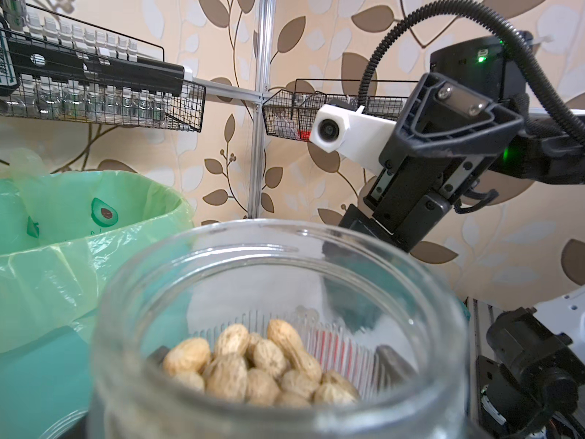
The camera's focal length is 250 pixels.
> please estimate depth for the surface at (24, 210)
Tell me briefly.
Measured from the camera, the surface at (24, 210) is 0.275 m away.
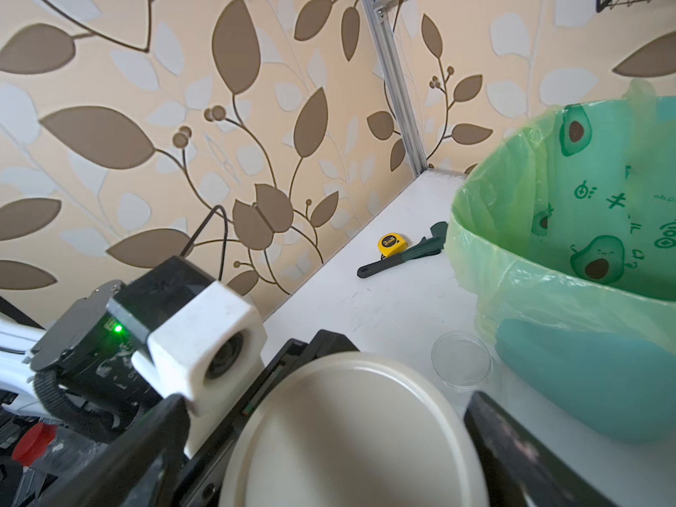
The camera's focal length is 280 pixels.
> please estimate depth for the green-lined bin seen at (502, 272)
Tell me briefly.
Measured from the camera, the green-lined bin seen at (502, 272) is 0.228 m away.
